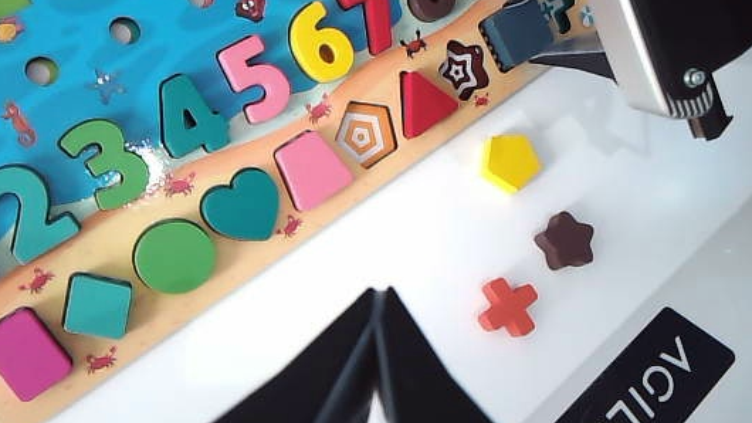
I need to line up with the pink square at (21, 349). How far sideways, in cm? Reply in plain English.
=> For the fingers to line up with the pink square at (21, 349), the hand should shift 16.2cm left.
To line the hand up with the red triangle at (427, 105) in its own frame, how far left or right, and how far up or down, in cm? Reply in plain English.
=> The in-plane displacement from the gripper axis to the red triangle at (427, 105) amounts to 0.4cm right and 2.9cm down.
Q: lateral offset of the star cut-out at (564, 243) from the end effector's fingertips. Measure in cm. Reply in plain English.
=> To line the gripper up with the star cut-out at (564, 243), it needs to move 8.4cm right.
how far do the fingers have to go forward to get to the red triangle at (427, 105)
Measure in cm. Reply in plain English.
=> The approach depth from the fingertips to the red triangle at (427, 105) is about 23.3cm.
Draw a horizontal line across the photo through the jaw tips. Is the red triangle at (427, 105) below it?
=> No.
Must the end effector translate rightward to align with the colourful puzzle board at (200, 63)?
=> no
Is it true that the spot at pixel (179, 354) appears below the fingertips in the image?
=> Yes.
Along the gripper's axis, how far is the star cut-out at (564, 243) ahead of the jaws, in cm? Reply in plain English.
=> Along where the gripper points, the separation between its tips and the star cut-out at (564, 243) is 21.4cm.
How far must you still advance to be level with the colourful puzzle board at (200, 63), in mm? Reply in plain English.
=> The approach-axis offset between the TCP and the colourful puzzle board at (200, 63) is 188mm.
